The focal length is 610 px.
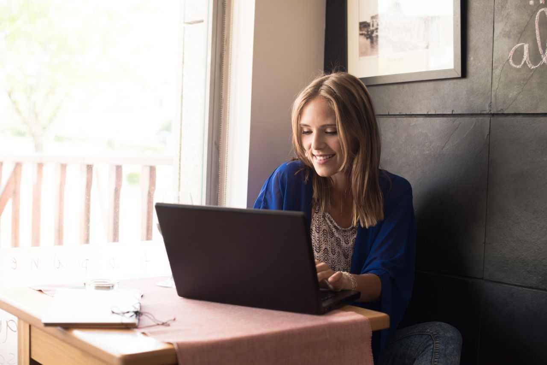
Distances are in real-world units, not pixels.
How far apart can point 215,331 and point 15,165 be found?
110 cm

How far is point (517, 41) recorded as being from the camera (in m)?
1.69

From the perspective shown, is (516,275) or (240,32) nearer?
(516,275)

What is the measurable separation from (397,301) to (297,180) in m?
0.46

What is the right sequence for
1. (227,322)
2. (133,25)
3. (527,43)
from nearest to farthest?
(227,322) → (527,43) → (133,25)

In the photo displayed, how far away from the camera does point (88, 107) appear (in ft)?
6.73

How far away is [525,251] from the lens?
1675 millimetres

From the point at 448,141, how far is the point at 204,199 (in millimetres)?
911

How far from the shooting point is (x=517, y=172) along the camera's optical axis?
169 cm

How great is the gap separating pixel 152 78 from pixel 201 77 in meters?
0.17

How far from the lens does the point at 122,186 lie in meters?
2.22

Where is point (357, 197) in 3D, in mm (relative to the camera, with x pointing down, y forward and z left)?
(44, 1750, -240)

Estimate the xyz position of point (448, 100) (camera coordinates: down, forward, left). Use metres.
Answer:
(-0.25, 1.88, -0.54)

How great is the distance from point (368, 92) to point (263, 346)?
40.7 inches

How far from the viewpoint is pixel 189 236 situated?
130 centimetres

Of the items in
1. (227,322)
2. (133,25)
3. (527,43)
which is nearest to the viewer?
(227,322)

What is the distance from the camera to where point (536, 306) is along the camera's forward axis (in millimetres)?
1662

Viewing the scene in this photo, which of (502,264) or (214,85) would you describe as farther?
(214,85)

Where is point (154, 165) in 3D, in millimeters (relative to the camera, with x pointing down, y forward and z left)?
(-63, 2281, 447)

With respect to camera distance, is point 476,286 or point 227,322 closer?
point 227,322

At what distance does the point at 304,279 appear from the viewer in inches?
48.3

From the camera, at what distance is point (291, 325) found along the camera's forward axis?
1.17 metres

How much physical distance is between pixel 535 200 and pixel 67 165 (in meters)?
1.47
